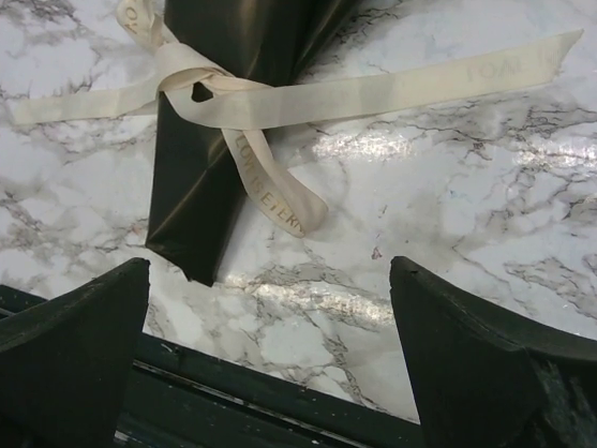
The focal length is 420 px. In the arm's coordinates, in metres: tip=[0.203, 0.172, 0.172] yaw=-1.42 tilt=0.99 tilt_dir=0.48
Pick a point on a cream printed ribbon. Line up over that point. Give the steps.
Cream printed ribbon: at (244, 107)
Going straight down, the gripper lands at: (377, 248)
Error right in the image: about -0.069 m
Error up in the image: about 0.092 m
Image right, in the arm's axes = (cos(yaw), sin(yaw)) = (cos(-1.42), sin(-1.42)) = (0.150, -0.989)
Image up, in the arm's axes = (-sin(yaw), cos(yaw)) = (0.989, 0.150)
Move = error right * image right + error up * image up = -0.069 * (0.150, -0.989) + 0.092 * (0.989, 0.150) = (0.081, 0.082) m
Goal = tip + move = (0.203, 0.172) + (0.081, 0.082) = (0.284, 0.254) m
Length of the move = sqrt(0.081^2 + 0.082^2) = 0.115 m
Lined up before the move (within 0.02 m)? 0.115 >= 0.02, so no
